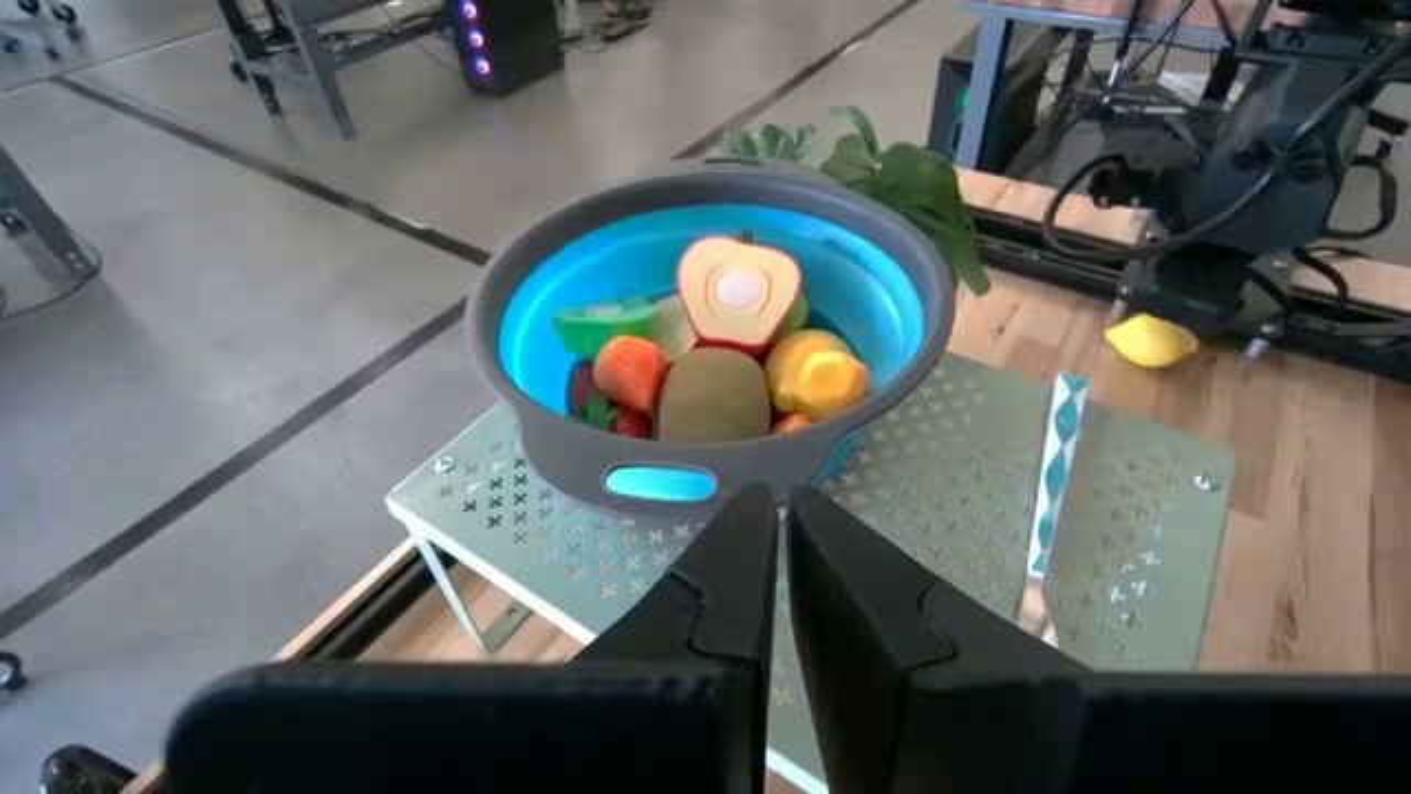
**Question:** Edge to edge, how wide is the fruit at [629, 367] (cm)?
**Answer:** about 2.9 centimetres

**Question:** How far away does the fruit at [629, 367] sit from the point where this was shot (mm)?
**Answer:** about 300 millimetres

